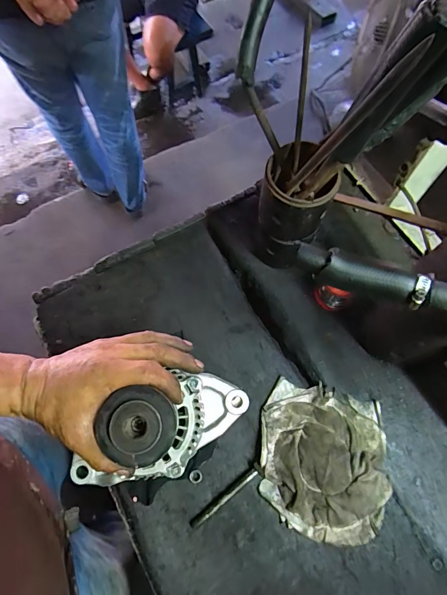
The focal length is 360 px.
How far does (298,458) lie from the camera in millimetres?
432

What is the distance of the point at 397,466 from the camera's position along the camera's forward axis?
432mm

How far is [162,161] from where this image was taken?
1551 millimetres

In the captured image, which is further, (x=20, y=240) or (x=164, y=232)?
(x=20, y=240)

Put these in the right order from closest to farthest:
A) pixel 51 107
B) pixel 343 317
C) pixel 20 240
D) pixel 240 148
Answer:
pixel 343 317 < pixel 51 107 < pixel 20 240 < pixel 240 148

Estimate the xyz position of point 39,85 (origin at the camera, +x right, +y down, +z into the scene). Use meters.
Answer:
(-0.479, -0.555, 0.946)

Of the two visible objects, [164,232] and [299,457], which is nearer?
[299,457]

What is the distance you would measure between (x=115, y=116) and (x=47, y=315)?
2.567 feet

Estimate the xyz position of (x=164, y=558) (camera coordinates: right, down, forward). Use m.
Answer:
(-0.067, 0.296, 0.412)

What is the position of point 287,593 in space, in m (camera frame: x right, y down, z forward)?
(0.069, 0.324, 0.397)

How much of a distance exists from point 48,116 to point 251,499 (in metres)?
1.12

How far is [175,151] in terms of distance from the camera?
157.1 cm

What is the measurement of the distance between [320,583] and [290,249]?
38.9 cm

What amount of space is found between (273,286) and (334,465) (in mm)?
243

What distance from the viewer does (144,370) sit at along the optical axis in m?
0.33

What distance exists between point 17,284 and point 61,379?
1.20m

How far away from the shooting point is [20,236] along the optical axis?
4.545 ft

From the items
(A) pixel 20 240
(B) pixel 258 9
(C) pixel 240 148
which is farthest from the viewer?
(C) pixel 240 148

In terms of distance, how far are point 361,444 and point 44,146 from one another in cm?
209.0

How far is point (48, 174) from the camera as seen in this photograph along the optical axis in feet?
5.50

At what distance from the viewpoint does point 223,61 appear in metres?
2.06

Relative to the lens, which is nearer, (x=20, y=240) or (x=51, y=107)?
(x=51, y=107)

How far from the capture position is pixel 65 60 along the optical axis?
865mm
